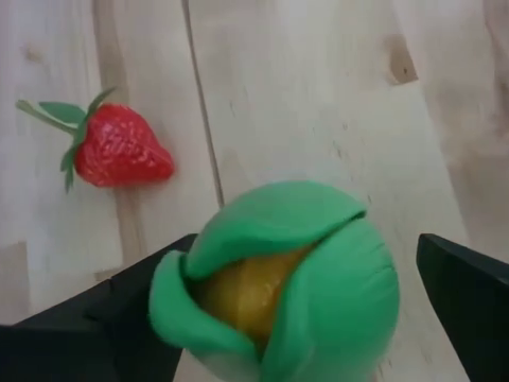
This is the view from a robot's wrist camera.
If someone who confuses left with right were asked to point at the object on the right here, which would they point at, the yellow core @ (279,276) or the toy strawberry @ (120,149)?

the toy strawberry

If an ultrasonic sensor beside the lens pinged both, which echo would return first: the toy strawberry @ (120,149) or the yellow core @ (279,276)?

the yellow core

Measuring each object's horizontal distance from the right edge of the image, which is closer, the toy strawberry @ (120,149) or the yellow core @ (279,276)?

the yellow core

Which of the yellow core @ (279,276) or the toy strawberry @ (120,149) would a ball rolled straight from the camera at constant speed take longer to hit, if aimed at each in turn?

the toy strawberry

